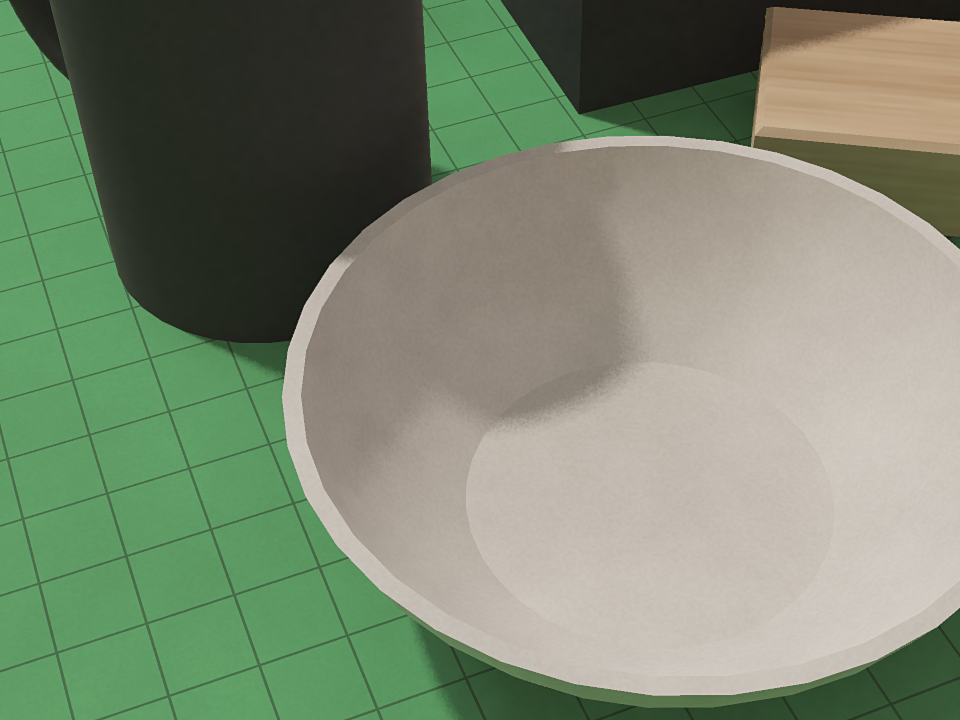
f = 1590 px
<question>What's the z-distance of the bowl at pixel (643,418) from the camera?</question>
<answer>about 11.4 in</answer>
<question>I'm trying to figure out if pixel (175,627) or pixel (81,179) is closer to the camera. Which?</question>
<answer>pixel (175,627)</answer>
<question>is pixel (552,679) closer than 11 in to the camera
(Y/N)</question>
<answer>Y</answer>
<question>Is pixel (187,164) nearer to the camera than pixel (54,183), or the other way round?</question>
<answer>pixel (187,164)</answer>
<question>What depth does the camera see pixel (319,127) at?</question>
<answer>about 11.0 in</answer>
